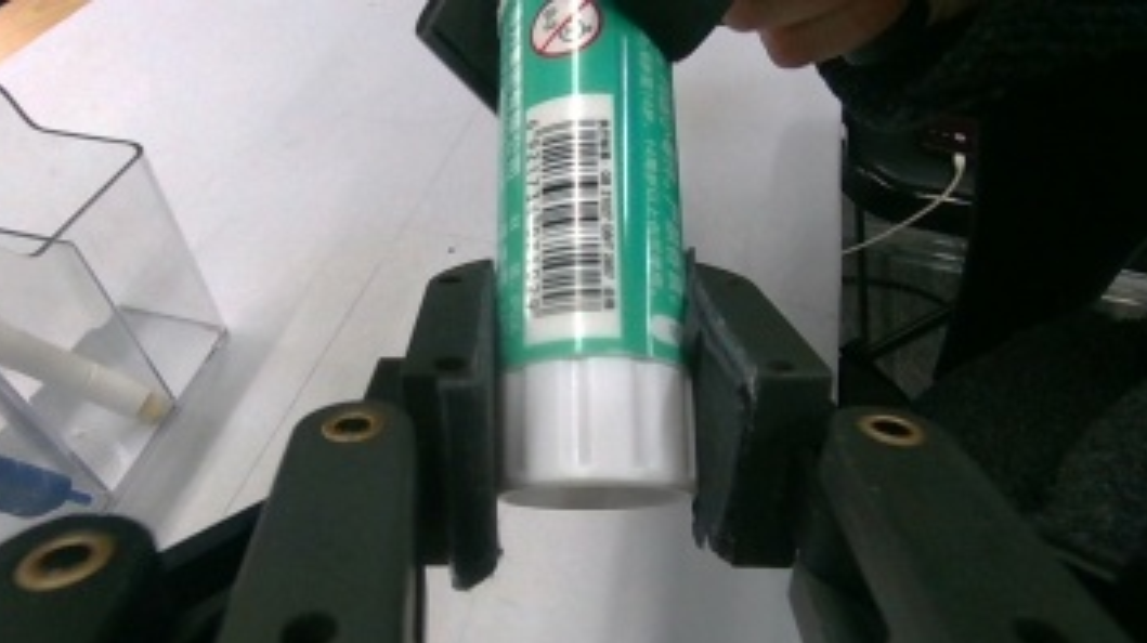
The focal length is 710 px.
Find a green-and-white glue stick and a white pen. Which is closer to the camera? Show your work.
Green-and-white glue stick: at (589, 254), depth: about 9.4 cm
White pen: at (11, 349), depth: about 18.9 cm
Comparison: 9.4 < 18.9
Closer: green-and-white glue stick
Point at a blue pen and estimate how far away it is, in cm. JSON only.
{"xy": [8, 485], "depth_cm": 19.9}
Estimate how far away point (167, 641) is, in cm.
6.1
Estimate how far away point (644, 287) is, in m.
0.093
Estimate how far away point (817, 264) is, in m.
0.316
